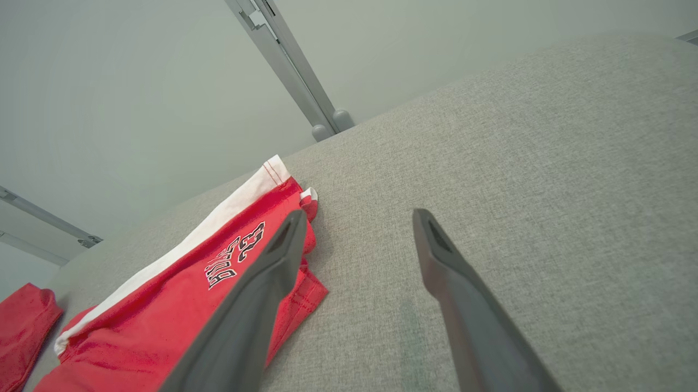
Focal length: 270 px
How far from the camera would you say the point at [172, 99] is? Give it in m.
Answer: 0.570 meters, roughly.
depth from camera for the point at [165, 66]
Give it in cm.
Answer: It's about 52.0 centimeters away.
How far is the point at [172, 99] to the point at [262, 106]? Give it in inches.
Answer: Looks like 7.5 inches.
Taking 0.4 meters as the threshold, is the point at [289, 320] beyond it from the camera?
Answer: No.
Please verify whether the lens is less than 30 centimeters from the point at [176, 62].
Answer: No.
